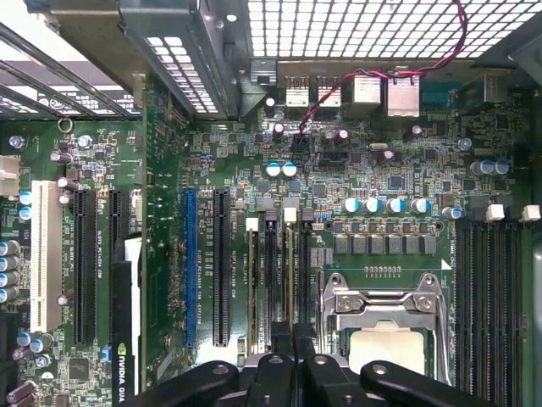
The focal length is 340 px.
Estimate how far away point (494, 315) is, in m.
0.196
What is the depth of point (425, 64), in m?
0.169
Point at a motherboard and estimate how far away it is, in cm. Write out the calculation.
Pixel: (358, 231)
Endpoints: (17, 243), (530, 241)
Size in the image = sqrt((530 - 17)**2 + (243 - 241)**2) = 513 px
Real size ~ 30.6 cm
Distance from the camera = focal length * real size / size in the image = 340 * 30.6 / 513 = 20.3 cm
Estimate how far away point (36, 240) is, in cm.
18.6
